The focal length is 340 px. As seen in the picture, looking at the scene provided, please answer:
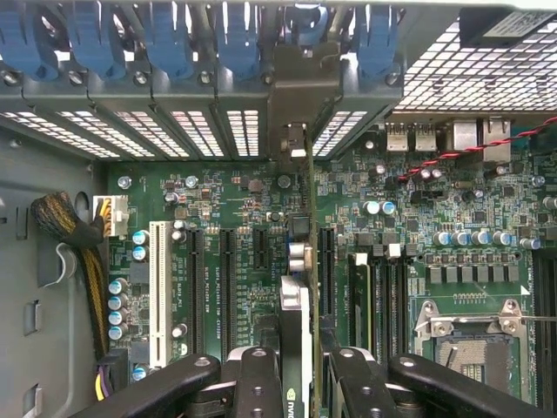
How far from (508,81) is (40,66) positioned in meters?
0.184

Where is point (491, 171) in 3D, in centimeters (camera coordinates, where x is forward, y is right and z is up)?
(22.7, 14.3, 2.8)

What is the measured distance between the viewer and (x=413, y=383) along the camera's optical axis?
94 mm

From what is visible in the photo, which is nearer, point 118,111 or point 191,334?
point 118,111

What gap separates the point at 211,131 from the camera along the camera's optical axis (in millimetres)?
153

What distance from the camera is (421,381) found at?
0.304 ft

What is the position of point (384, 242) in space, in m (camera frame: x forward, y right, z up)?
(0.219, 0.068, -0.019)

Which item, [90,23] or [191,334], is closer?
[90,23]

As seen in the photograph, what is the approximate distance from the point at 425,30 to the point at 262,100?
2.21 inches

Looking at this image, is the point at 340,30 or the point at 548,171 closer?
the point at 340,30

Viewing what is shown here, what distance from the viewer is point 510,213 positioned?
0.749ft

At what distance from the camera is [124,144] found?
175 mm

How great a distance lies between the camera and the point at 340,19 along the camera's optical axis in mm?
101

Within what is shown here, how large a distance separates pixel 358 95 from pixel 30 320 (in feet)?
0.556

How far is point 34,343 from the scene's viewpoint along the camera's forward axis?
0.156m

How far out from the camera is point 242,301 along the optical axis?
0.217 meters

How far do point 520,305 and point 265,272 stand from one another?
6.72 inches

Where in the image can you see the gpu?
(296,322)
